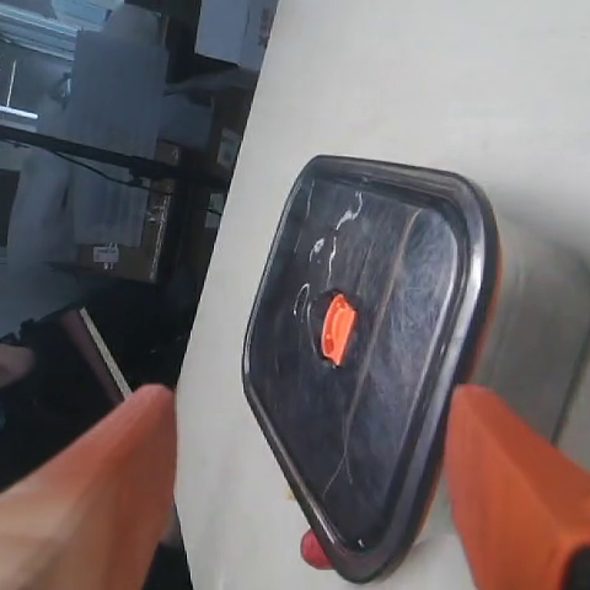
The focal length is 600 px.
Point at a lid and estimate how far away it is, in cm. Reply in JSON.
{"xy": [401, 283], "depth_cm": 22.8}
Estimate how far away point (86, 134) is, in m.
1.820
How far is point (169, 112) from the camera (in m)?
1.993
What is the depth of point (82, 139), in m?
1.810
